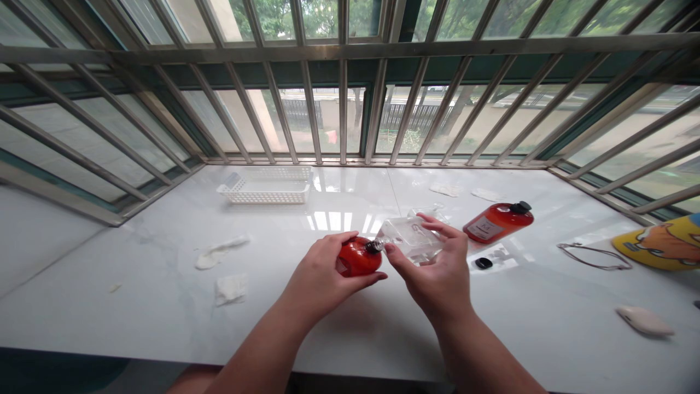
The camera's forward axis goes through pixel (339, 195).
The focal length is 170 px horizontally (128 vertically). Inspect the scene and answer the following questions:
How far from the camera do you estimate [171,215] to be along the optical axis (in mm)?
512

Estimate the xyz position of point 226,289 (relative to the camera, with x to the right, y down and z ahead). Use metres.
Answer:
(-0.220, 0.244, 0.330)

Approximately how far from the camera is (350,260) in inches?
9.90

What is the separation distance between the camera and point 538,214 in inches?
27.78

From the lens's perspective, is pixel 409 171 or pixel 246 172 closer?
pixel 246 172

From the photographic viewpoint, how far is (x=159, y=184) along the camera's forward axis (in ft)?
1.96

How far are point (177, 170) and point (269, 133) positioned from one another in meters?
1.61

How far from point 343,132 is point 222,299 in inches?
25.41

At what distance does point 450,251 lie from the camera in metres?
0.21

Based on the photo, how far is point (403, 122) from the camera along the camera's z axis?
0.54 m

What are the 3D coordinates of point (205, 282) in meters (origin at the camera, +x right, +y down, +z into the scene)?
(-0.276, 0.237, 0.347)

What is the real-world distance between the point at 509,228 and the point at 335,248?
36.9 centimetres

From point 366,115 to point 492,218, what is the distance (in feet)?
1.75

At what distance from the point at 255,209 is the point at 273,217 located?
83 millimetres

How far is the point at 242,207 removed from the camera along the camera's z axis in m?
0.52

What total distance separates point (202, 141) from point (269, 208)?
1.680ft

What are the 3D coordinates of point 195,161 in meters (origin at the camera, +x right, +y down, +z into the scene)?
(-0.612, -0.184, 0.717)

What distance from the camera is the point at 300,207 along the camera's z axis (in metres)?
0.50

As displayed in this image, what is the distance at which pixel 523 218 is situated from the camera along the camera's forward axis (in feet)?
1.09
